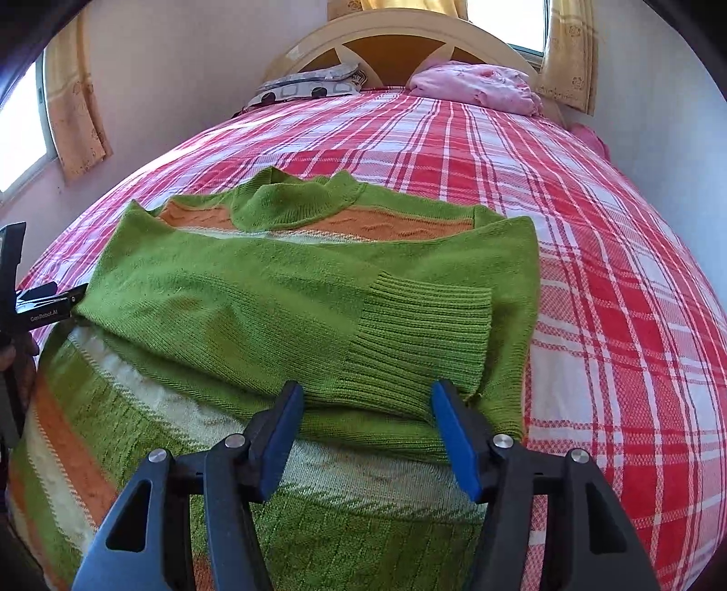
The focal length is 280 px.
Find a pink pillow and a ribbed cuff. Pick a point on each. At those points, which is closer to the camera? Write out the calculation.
Pink pillow: pixel (460, 82), depth: about 79.5 cm
Ribbed cuff: pixel (420, 333), depth: about 11.8 cm
Compare the depths: 11.8 < 79.5
Closer to the camera: ribbed cuff
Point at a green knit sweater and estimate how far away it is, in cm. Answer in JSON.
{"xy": [362, 321], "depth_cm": 12.6}
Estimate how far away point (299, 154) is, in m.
0.342
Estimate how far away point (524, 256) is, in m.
0.149
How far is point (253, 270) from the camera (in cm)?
15.6
